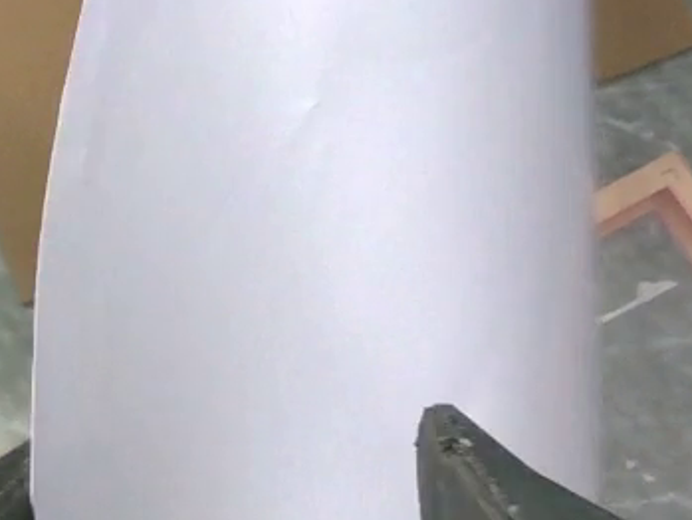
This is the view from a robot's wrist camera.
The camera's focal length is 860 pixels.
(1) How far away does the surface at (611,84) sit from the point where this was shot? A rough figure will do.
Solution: 50 cm
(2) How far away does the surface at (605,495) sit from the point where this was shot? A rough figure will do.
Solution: 42 cm
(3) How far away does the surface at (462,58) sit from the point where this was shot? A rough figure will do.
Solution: 18 cm
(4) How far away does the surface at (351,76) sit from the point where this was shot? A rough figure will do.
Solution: 17 cm
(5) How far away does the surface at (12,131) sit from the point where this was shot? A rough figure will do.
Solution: 48 cm
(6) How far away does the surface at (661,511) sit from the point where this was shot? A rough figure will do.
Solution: 42 cm
